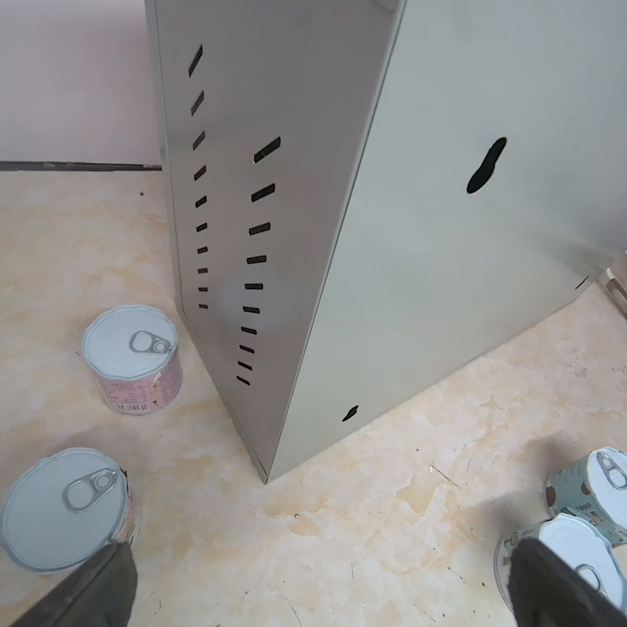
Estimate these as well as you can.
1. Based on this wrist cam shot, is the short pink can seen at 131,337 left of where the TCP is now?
yes
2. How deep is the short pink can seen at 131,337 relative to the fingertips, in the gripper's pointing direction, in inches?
9.7in
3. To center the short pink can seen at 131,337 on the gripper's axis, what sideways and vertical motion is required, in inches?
6.2in to the left, 2.5in down
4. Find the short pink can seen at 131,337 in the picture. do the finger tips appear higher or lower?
lower
